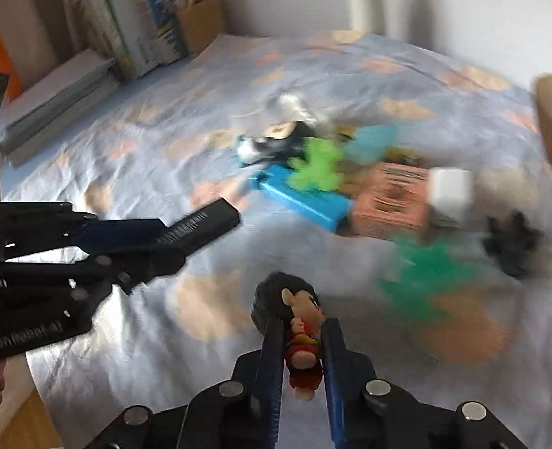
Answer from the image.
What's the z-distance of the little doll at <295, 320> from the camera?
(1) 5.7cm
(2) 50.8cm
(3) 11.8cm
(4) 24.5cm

(3)

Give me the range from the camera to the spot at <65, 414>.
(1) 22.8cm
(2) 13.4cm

(2)

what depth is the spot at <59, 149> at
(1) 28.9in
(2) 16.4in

(2)

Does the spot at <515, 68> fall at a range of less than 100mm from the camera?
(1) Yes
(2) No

(2)

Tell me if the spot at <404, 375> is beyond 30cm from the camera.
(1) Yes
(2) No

(2)

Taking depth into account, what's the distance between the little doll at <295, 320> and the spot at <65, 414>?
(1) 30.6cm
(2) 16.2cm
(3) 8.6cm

(2)

